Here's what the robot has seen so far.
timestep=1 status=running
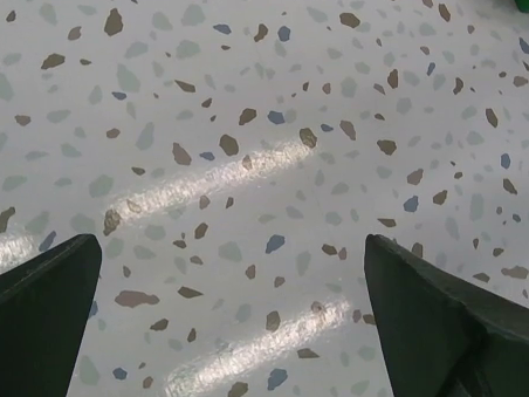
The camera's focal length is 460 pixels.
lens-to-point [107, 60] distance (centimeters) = 35.6
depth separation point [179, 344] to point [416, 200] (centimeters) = 7.6
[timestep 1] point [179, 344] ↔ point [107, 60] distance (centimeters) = 22.7
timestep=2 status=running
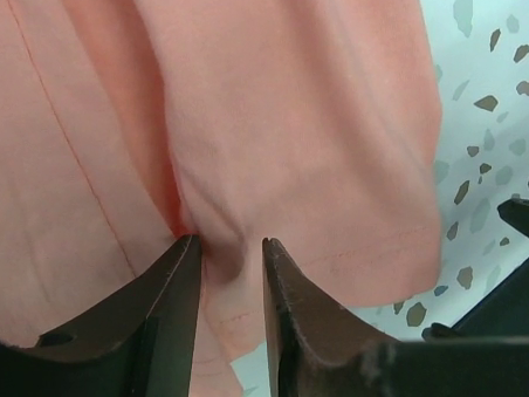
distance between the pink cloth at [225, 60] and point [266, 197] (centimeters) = 5.0
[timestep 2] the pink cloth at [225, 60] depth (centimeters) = 13.2
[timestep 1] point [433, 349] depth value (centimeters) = 9.7
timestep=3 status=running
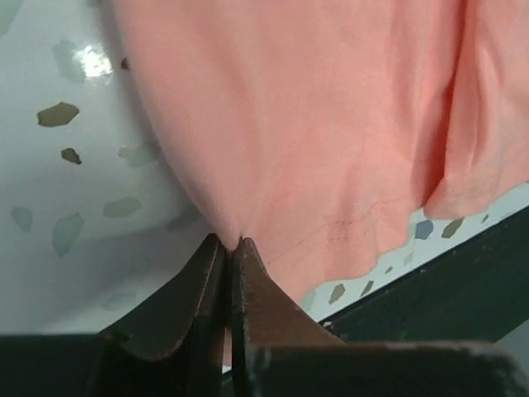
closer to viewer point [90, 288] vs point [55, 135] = point [55, 135]
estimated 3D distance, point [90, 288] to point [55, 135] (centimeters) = 5.3
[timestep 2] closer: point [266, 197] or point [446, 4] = point [266, 197]
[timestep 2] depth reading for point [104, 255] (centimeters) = 15.1
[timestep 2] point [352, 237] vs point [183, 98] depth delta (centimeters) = 5.4
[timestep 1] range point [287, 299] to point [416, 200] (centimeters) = 15.0
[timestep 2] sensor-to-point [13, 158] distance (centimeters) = 12.6
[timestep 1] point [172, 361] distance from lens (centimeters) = 33.8
